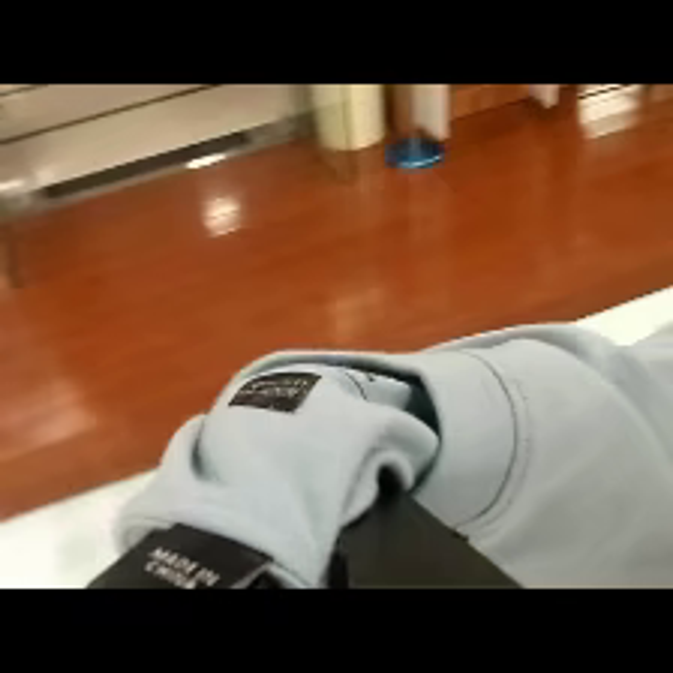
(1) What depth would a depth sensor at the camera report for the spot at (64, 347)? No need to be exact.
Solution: 2.0 m
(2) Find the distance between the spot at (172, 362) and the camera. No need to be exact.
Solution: 1.9 m
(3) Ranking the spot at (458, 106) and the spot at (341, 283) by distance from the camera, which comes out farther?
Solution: the spot at (458, 106)
